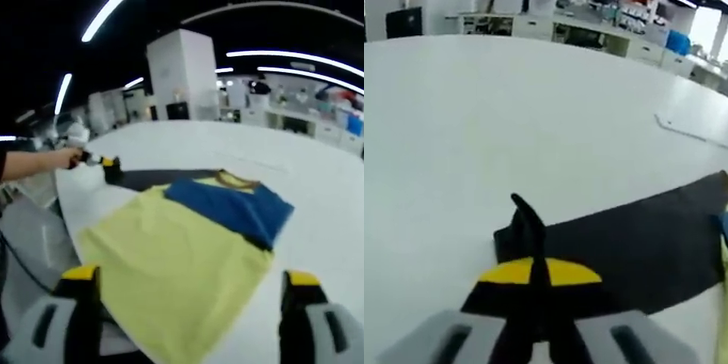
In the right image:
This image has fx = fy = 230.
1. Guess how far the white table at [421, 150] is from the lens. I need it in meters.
approx. 0.263m
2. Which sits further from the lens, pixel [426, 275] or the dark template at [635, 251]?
the dark template at [635, 251]
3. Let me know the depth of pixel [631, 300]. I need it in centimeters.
approx. 17.2cm
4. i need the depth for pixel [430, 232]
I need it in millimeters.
approx. 190mm
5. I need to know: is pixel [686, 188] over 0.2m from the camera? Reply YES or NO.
YES
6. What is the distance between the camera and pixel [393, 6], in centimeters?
approx. 137.2cm
